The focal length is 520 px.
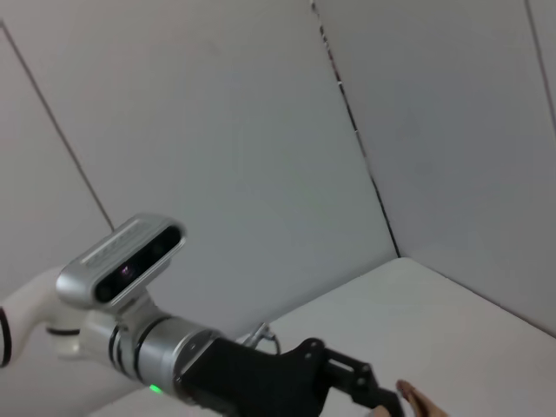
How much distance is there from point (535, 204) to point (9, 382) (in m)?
0.743

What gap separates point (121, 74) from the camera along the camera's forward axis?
710mm

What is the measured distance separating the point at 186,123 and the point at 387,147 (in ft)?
0.948

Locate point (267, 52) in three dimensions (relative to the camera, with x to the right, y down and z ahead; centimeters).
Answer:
(-2.4, -22.6, 76.0)

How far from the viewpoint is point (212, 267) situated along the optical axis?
809 mm

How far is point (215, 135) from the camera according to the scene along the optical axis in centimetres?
76.5

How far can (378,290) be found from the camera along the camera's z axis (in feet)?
2.653

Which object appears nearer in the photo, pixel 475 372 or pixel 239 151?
pixel 475 372

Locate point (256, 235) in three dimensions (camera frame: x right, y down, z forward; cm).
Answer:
(-4.2, 4.1, 81.8)

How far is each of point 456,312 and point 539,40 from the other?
1.245 ft

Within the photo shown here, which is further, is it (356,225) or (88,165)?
(356,225)

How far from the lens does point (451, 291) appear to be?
2.412 feet

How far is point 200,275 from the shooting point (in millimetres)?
807

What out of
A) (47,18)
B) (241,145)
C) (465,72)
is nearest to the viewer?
(465,72)

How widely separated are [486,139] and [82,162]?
0.514 meters

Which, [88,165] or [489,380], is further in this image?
[88,165]

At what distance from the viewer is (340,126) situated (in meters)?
0.817

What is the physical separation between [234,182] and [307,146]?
12.4cm

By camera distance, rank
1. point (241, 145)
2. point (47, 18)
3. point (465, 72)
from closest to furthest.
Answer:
point (465, 72), point (47, 18), point (241, 145)

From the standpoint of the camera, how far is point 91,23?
687 millimetres

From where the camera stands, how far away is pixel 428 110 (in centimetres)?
61.2

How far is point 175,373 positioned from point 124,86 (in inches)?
18.59

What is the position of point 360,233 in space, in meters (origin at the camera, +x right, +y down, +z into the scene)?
(0.126, 0.039, 0.868)
